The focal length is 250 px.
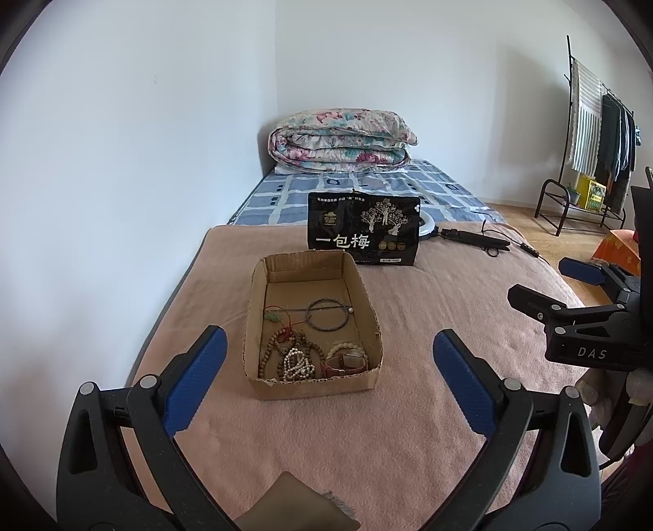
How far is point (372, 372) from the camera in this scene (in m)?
0.265

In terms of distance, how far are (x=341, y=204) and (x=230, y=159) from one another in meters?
0.511

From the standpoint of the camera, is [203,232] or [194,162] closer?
[194,162]

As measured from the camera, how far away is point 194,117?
508mm

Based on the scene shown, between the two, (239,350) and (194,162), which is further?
(194,162)

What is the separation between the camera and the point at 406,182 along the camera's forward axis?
1.091 metres

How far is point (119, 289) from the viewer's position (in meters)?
0.305

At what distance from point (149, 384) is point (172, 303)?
44.9 cm

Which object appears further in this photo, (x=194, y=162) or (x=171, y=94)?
(x=194, y=162)

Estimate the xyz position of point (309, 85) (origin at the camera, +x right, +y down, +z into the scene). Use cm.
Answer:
(-11.6, -110.4, 134.6)

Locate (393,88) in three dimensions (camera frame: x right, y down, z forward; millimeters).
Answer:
(436, -1114, 1350)

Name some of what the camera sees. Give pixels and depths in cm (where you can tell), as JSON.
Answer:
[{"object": "dark bangle", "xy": [328, 314]}, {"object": "pink blanket", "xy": [428, 310], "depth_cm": 42.0}, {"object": "cardboard box", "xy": [313, 384], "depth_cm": 25.9}]

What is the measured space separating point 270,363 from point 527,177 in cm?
240.1

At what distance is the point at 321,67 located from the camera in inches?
50.19

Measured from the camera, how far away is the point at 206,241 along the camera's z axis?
1.973 feet

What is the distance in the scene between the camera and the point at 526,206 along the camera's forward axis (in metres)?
1.767

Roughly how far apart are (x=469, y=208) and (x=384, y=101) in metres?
1.021

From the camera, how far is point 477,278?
1.606 feet
